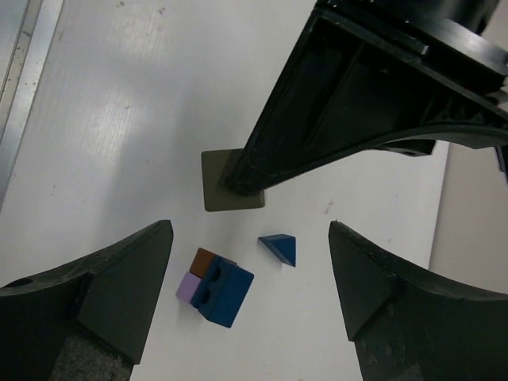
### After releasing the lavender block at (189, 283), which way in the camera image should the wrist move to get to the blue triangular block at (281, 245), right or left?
right

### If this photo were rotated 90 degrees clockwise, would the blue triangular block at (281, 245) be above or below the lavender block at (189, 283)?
below

